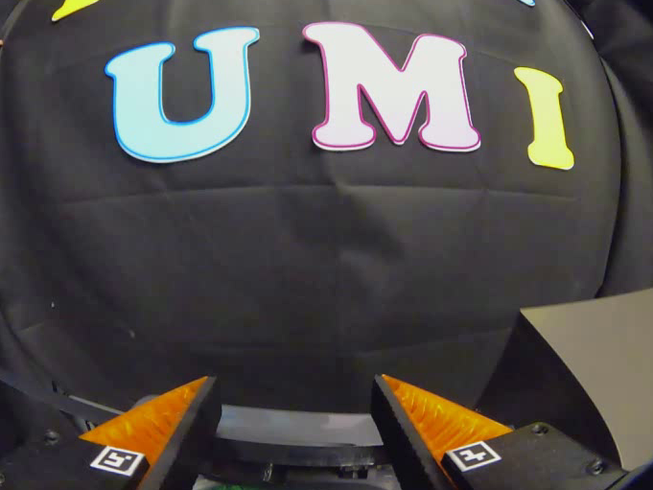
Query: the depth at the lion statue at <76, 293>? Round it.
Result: I'd need a view that shows the lion statue, and this one doesn't.
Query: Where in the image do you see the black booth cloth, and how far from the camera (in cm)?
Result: <291, 261>, 60cm
